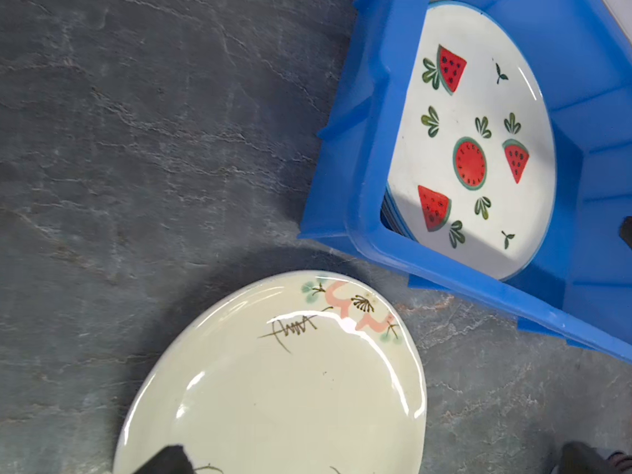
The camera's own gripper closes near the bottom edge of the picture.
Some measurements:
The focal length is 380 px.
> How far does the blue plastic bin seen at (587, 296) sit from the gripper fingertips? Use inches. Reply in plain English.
I estimate 15.9in.
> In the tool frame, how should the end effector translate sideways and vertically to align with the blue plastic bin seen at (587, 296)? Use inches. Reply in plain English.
Move the gripper 9.7in to the right and 5.4in down.
